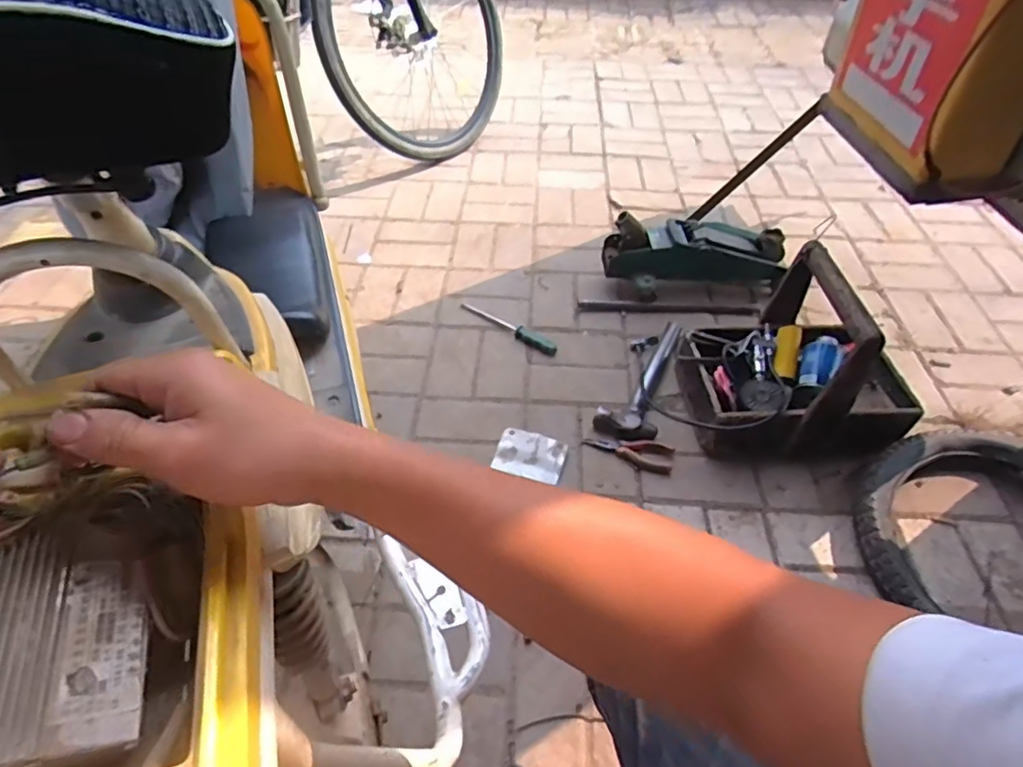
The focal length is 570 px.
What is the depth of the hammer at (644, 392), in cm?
109.8
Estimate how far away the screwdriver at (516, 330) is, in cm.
119.7
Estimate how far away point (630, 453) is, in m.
0.980
